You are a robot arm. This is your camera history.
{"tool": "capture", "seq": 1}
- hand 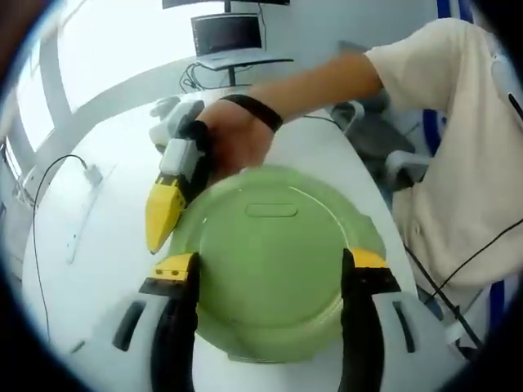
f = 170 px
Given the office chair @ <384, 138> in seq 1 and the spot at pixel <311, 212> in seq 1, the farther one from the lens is the office chair @ <384, 138> in seq 1.
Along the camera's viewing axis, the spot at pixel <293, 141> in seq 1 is 332 mm out.
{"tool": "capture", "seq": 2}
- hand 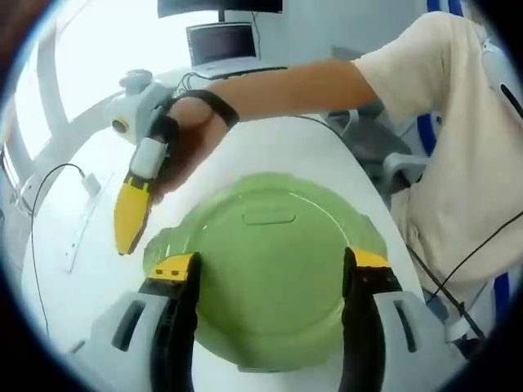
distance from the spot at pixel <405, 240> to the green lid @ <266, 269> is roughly 368 mm
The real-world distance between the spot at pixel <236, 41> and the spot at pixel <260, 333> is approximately 1009 mm.
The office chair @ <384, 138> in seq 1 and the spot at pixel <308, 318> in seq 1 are 1076 mm apart.
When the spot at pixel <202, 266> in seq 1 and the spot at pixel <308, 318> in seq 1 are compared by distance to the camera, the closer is the spot at pixel <308, 318> in seq 1.
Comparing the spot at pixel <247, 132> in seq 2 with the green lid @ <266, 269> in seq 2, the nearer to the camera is the green lid @ <266, 269> in seq 2.
